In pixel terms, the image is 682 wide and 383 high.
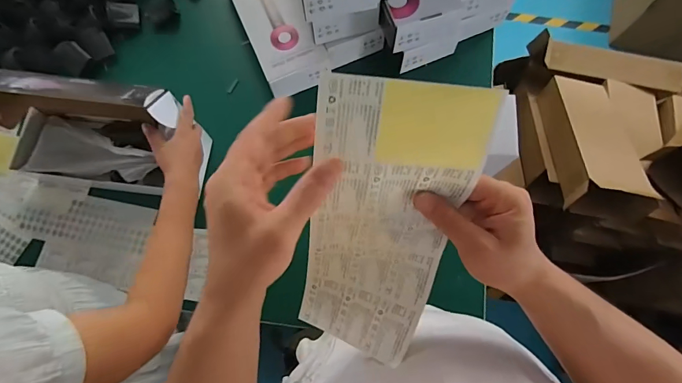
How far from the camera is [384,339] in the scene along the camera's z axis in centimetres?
37.9

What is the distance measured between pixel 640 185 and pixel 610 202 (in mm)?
67

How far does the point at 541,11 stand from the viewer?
2.032 metres

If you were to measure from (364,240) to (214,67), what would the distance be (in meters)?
0.711

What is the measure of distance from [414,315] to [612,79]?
3.586ft

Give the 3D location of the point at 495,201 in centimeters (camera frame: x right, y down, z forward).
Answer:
(12.2, 0.8, 30.1)

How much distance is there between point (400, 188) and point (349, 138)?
63 mm

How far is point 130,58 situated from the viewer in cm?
89.6

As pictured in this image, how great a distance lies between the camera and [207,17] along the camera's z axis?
3.029 ft

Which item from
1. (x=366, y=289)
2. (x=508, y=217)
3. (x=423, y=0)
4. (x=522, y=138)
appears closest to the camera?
(x=508, y=217)

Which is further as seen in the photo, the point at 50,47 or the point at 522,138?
the point at 522,138

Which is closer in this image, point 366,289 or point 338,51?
point 366,289

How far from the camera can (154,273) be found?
480mm

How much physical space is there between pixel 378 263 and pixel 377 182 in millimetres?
123

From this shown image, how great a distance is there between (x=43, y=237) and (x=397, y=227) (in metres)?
0.819

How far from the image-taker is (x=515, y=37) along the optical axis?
1.839m

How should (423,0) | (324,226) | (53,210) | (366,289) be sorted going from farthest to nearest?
1. (53,210)
2. (423,0)
3. (366,289)
4. (324,226)

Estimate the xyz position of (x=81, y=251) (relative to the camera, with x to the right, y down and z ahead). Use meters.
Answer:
(-0.541, 0.125, 0.789)

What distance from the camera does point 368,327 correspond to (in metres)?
0.393

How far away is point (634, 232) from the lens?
1010 millimetres

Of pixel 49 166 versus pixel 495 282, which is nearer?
pixel 495 282

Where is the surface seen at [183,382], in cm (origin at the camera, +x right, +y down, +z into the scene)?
(-12.2, 14.8, 29.3)

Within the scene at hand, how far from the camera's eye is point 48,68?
85.0 centimetres
